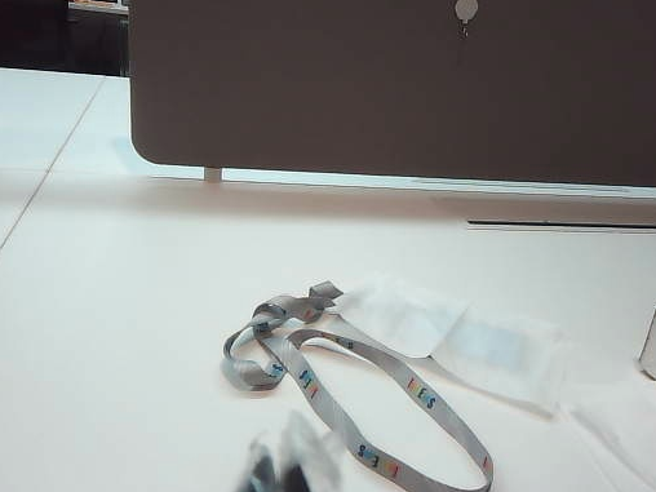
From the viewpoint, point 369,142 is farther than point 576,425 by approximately 402 millimeters.
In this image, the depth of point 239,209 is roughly 696 millimeters.
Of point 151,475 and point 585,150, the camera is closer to point 151,475.
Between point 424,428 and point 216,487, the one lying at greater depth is point 424,428.
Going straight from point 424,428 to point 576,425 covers 109 millimeters.
